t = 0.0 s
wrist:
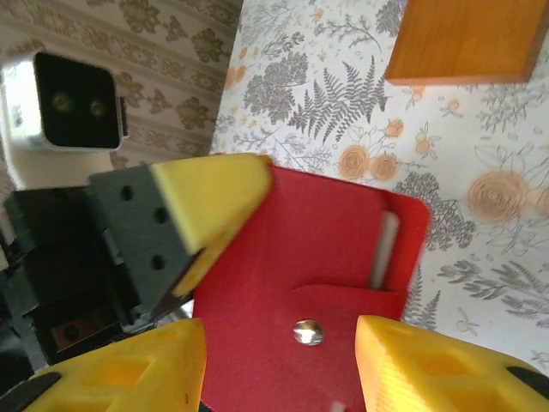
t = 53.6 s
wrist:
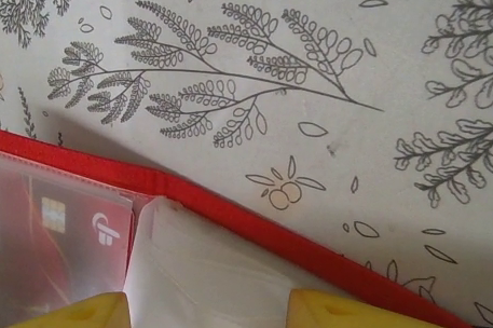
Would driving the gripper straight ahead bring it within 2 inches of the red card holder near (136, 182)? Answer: Yes
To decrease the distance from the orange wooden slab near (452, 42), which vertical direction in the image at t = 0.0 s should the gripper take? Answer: Up
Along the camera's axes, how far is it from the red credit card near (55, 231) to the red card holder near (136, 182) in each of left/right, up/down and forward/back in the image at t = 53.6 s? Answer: 1.1 inches right, 0.6 inches up, 0.5 inches back
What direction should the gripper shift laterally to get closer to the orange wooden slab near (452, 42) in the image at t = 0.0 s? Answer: Right
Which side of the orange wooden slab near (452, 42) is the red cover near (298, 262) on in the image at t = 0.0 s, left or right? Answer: Left
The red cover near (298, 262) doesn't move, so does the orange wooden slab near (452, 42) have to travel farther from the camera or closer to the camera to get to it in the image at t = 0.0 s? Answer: Closer
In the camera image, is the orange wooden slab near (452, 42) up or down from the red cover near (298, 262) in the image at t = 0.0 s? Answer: Up
